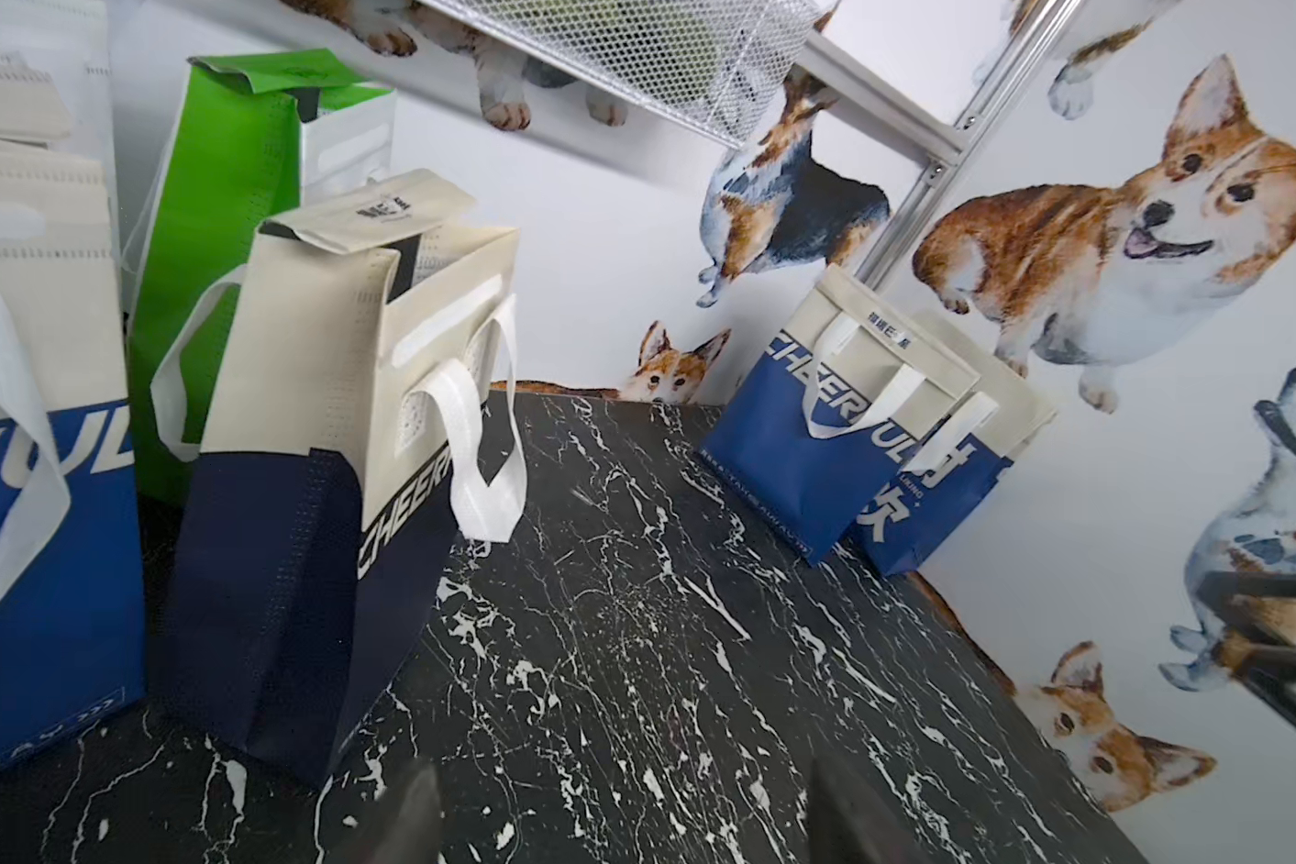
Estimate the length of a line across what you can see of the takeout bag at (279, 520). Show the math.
Actual span: about 27.4 cm
Edge pixels: (153, 686), (502, 228)
Apparent span = sqrt((502 - 153)^2 + (686 - 228)^2) = 576 px
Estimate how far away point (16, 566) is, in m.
0.205
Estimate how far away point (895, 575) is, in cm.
78.3
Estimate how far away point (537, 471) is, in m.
0.608
